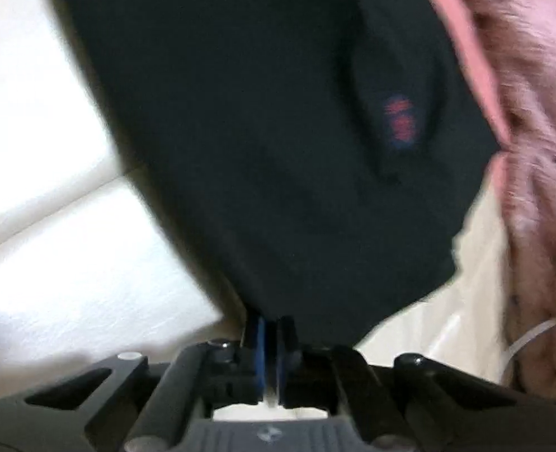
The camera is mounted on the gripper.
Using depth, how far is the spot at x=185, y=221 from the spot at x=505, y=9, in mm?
429 millimetres
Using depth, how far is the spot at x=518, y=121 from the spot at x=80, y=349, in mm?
483 millimetres
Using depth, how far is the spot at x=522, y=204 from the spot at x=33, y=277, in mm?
450 millimetres
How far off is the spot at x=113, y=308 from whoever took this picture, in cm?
14.1 centimetres
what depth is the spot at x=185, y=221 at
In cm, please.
16.2 centimetres
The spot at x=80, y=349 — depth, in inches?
5.2 inches
